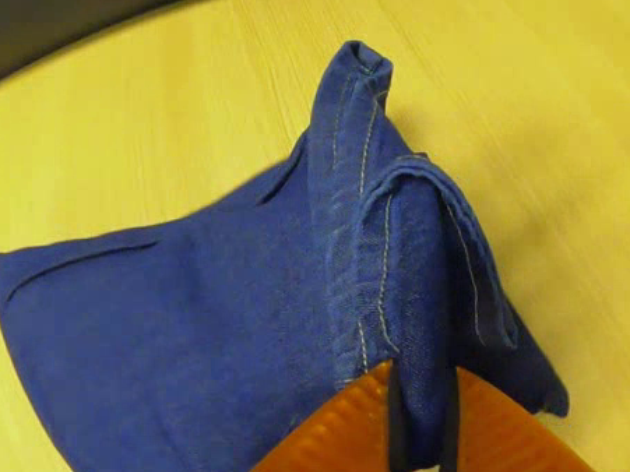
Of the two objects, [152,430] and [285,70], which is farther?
[285,70]

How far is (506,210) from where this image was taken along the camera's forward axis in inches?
10.15

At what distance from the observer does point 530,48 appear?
0.300 m

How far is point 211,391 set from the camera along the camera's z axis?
218 millimetres

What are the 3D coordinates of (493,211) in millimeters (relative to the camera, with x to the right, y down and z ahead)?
(109, -16, 258)

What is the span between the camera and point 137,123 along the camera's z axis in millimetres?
316

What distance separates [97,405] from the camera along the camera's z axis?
0.726ft

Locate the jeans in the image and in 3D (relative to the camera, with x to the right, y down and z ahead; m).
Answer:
(211, 314), at (-0.057, 0.048, 0.236)

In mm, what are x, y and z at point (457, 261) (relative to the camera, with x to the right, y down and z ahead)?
(47, 10, 144)

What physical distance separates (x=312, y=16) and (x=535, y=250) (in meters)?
0.276

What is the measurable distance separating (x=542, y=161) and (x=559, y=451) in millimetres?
237

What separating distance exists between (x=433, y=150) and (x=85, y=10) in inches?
14.06

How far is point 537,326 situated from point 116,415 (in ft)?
0.820

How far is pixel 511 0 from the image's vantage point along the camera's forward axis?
1.055ft

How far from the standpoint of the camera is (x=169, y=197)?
290 mm

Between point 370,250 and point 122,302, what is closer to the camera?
point 370,250

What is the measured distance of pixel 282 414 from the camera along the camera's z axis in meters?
0.209
